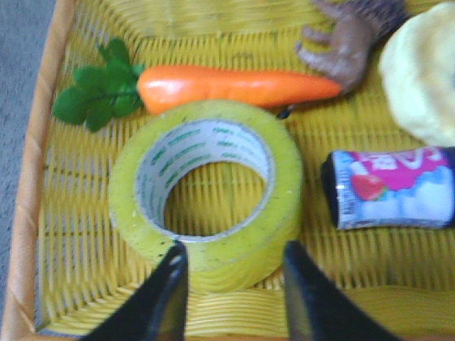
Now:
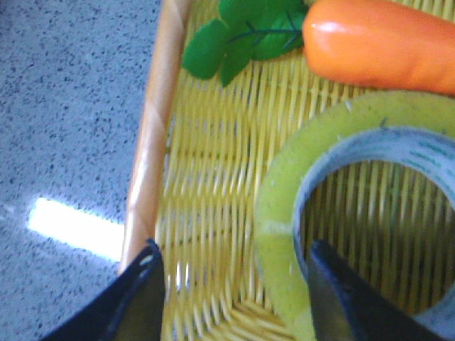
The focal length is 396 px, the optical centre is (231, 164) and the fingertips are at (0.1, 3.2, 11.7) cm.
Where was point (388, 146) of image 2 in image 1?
[202, 141]
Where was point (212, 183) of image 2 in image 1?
[89, 196]
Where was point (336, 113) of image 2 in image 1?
[156, 121]
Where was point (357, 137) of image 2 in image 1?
[171, 130]
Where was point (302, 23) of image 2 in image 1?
[136, 85]
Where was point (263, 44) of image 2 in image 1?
[117, 105]
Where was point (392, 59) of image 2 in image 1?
[194, 92]
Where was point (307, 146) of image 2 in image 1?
[140, 143]
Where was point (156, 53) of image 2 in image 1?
[33, 107]
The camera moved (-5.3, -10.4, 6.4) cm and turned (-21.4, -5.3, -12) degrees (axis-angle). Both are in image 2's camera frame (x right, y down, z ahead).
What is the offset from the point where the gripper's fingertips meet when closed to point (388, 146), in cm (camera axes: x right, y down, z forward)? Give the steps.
Match in image 1: (202, 141)
Lens distortion: small
Corrected for the turn = (202, 141) rotated by (21.4, 5.3, 12) degrees = (260, -19)
Parallax in y = -19 - 146 = -165 px
Pixels from centre = -19 - 164 = -183 px
Depth = (focal length * move down - pixels from centre * move ahead) / parallax = (396 * (-10.4) - (-183) * 6.4) / (-165) = (-4118.4 - (-1171.2)) / (-165) = -2947.2 / (-165) = 17.9 cm
Right of the camera = (x - centre x) * depth / focal length = (388 - 231) * 17.9 / 396 = 7.1 cm
Down from the camera = (y - centre y) * depth / focal length = (146 - 164) * 17.9 / 396 = -0.8 cm
From the fingertips = (right, down, depth) - fingertips = (7.1, -0.8, 17.9) - (0.1, 3.2, 11.7) = (7.0, -4.0, 6.2) cm
Would closing now pinch that exact spot? no
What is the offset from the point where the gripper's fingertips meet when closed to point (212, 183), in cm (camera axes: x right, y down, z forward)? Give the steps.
Match in image 1: (89, 196)
Lens distortion: small
Corrected for the turn = (89, 196) rotated by (21.4, 5.3, 12) degrees = (135, 19)
Parallax in y = 19 - 183 = -164 px
Pixels from centre = 19 - 164 = -145 px
Depth = (focal length * move down - pixels from centre * move ahead) / parallax = (396 * (-10.4) - (-145) * 6.4) / (-164) = (-4118.4 - (-928)) / (-164) = -3190.4 / (-164) = 19.5 cm
Right of the camera = (x - centre x) * depth / focal length = (212 - 231) * 19.5 / 396 = -0.9 cm
Down from the camera = (y - centre y) * depth / focal length = (183 - 164) * 19.5 / 396 = 0.9 cm
From the fingertips = (right, down, depth) - fingertips = (-0.9, 0.9, 19.5) - (0.1, 3.2, 11.7) = (-1.0, -2.3, 7.8) cm
Would closing now pinch that exact spot? no
